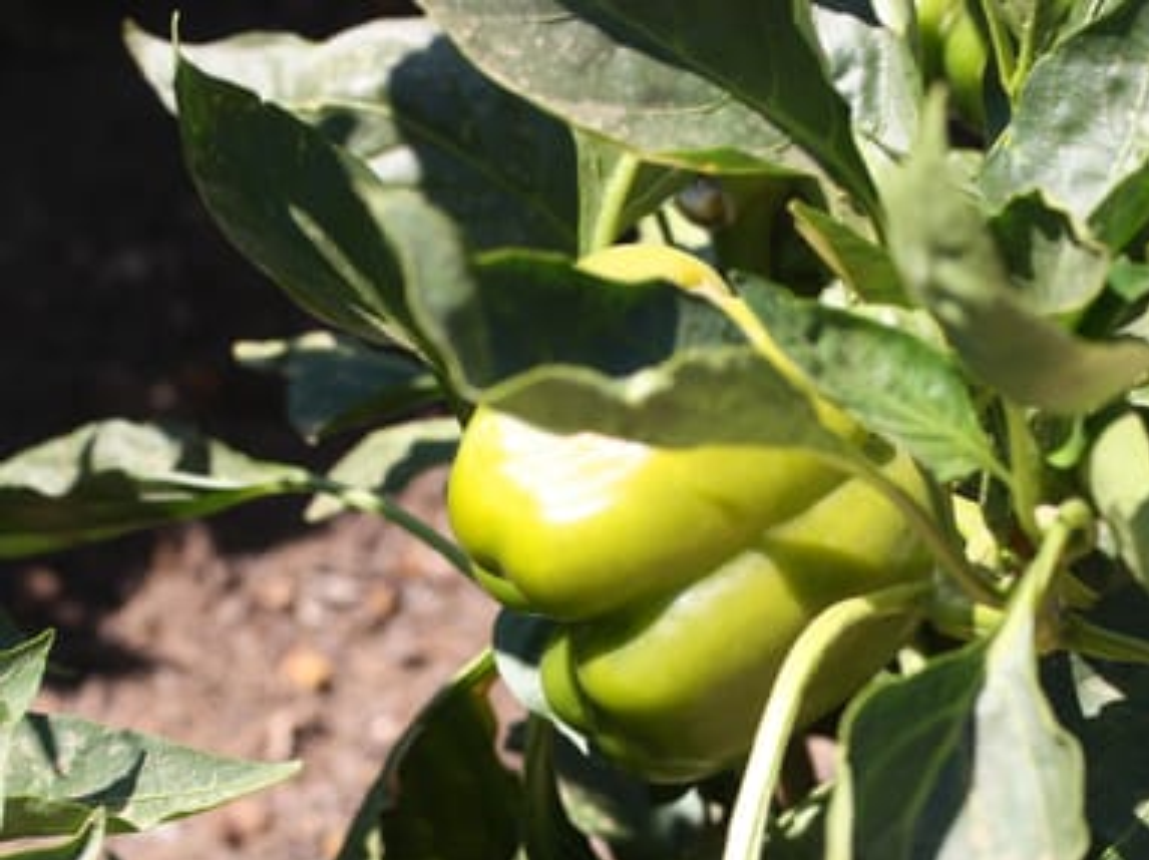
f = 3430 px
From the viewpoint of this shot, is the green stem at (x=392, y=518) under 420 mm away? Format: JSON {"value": false}
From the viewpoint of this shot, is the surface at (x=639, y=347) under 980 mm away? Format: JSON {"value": true}
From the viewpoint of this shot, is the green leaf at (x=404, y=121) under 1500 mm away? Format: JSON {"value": true}
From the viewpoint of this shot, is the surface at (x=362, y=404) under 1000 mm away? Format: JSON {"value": true}
